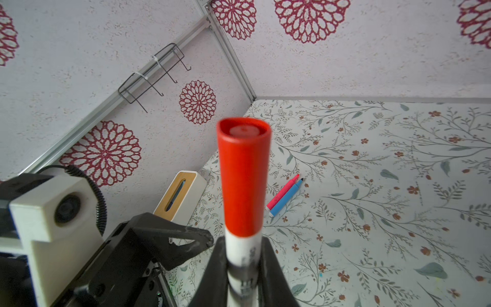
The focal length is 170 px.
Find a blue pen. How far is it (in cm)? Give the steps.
Pixel: (294, 189)
Edge pixels: (270, 215), (303, 180)
Span in pixels = √((303 − 270)² + (215 − 180)²) = 48 px
Real span ≈ 12.0 cm
Depth = focal length × real span ÷ span in pixels = 170 × 12.0 ÷ 48 = 42.5 cm
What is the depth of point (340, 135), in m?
0.475
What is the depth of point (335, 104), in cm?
55.5
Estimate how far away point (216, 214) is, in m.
0.529
